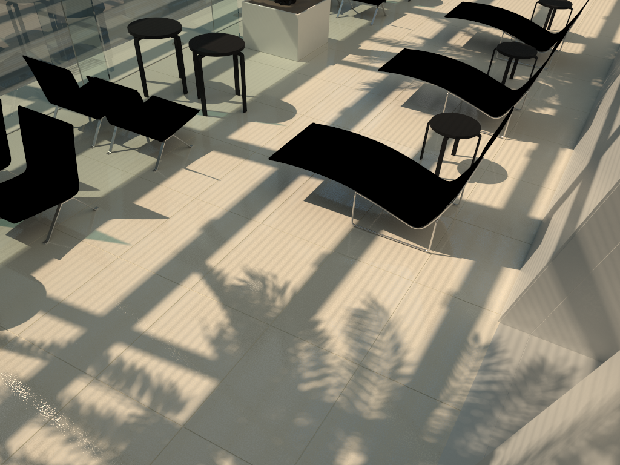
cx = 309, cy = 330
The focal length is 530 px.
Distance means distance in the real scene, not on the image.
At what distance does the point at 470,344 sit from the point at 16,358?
11.6 ft

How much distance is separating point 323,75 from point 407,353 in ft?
17.5

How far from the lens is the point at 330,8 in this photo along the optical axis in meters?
9.86

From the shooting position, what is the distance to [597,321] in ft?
13.1

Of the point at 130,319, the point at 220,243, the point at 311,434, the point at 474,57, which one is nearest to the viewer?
the point at 311,434

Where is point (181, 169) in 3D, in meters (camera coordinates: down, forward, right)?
(-1.80, 5.90, -1.43)

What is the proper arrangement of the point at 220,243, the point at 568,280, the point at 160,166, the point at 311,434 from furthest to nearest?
the point at 160,166
the point at 220,243
the point at 568,280
the point at 311,434

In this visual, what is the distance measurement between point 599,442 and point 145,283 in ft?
12.8

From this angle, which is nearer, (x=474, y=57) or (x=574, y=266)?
(x=574, y=266)

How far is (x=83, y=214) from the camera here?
5.27 metres

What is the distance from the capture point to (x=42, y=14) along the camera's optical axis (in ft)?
20.0

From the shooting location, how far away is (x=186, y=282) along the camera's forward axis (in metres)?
4.66

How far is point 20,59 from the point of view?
19.9 feet

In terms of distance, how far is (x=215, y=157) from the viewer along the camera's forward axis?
6.12 m

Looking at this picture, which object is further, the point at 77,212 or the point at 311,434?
the point at 77,212

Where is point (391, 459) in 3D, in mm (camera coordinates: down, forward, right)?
(868, 3564, 550)

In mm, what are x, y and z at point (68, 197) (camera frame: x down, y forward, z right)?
(-1256, 4985, -2284)

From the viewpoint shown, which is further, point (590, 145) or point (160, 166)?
point (160, 166)

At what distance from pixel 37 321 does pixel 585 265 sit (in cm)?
423

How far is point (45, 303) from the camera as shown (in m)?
4.42

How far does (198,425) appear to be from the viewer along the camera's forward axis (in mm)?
3685

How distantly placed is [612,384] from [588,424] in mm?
151

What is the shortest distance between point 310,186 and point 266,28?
3806mm
